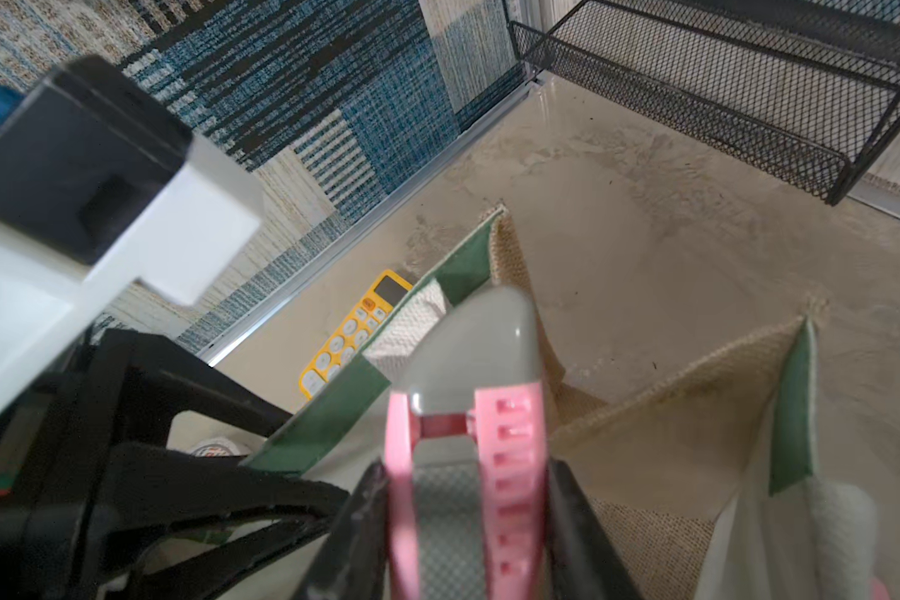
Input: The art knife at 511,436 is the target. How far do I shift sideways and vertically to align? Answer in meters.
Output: 0.009 to the right / 0.017 up
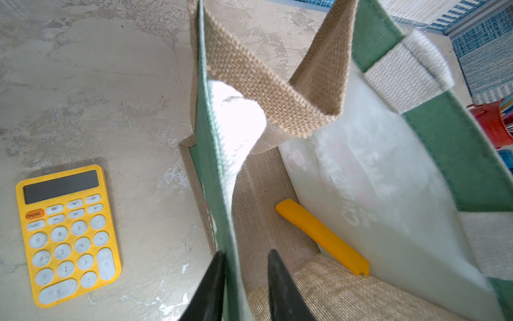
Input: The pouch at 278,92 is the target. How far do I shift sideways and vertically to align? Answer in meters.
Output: 0.013 to the right / 0.075 up
